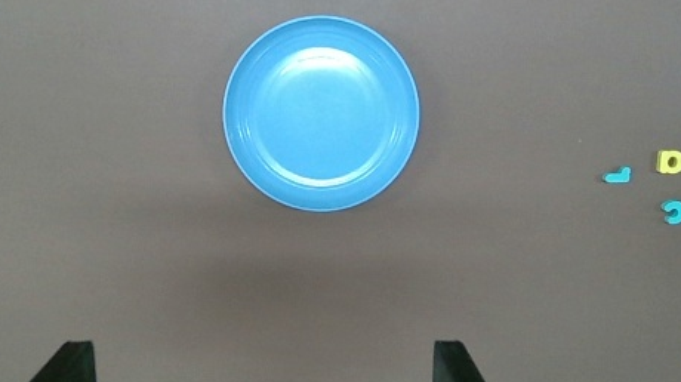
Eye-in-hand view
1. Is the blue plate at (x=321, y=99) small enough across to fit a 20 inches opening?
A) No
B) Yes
B
